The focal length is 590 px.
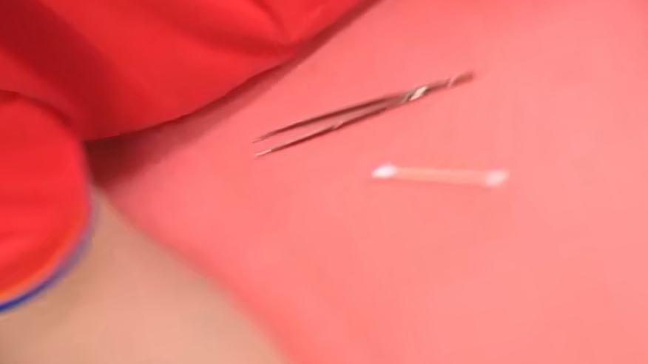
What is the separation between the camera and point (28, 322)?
251mm

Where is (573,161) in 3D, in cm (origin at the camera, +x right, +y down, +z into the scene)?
(14.6, -1.2, 34.5)

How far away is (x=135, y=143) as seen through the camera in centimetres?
32.7

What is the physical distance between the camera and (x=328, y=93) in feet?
1.14

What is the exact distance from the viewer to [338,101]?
0.34 meters

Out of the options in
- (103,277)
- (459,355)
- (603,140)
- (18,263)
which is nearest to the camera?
(18,263)

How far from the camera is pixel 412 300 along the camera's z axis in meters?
0.32

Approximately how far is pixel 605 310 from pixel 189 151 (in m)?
0.24

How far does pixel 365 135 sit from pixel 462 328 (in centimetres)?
11.8

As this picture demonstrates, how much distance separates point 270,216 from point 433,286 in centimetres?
9.8

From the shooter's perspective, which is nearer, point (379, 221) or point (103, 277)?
point (103, 277)

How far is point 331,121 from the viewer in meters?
0.34

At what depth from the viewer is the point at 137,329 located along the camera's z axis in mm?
263

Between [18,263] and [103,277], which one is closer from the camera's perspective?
[18,263]

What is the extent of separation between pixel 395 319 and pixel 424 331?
0.02 meters

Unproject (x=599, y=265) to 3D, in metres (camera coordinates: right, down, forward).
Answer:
(0.151, 0.046, 0.324)

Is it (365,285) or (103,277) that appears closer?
(103,277)

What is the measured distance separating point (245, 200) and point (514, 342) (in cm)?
16.5

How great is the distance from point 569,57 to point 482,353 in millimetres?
183

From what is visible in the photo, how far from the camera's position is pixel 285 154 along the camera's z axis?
339 millimetres

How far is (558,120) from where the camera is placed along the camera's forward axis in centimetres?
34.9

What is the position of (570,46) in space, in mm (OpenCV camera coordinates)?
(149, -81, 357)

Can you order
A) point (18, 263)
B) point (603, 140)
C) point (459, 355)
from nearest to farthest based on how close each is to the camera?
point (18, 263) → point (459, 355) → point (603, 140)
